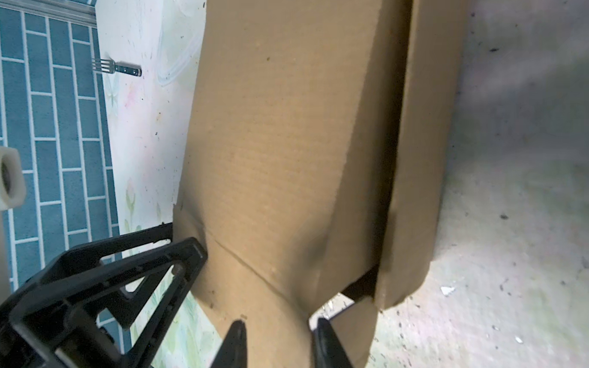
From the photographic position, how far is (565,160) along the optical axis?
123mm

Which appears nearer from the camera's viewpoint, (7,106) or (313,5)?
(313,5)

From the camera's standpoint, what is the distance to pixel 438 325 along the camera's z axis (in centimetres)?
16.4

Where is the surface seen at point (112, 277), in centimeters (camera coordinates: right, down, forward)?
(-9.1, 4.4, 14.1)

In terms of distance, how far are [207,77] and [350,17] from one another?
110 mm

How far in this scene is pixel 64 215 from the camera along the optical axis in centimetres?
59.0

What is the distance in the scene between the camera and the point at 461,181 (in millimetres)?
149

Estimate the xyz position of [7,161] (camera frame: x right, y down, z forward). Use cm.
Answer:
(-15.6, -1.2, 14.7)

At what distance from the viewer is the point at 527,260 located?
135 millimetres

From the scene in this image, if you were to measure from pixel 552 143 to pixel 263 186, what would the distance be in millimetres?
120

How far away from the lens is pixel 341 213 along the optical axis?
4.12 inches

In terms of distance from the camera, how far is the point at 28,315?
0.115 meters

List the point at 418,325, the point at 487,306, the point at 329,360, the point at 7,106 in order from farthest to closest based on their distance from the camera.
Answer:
the point at 7,106 → the point at 418,325 → the point at 487,306 → the point at 329,360

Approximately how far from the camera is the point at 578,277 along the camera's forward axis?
4.91 inches

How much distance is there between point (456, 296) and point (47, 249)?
71.7 cm

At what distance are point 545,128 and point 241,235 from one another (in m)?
0.137

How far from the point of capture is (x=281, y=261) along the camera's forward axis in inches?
4.65

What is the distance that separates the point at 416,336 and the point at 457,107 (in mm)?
119

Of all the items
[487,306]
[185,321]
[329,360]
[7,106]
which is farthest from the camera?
[7,106]

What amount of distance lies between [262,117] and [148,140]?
37.8cm

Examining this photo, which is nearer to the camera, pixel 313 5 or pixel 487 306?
pixel 313 5

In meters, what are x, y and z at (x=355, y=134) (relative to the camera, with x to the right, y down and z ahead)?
(0.021, -0.016, 0.102)

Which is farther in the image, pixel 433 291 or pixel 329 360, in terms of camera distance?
pixel 433 291
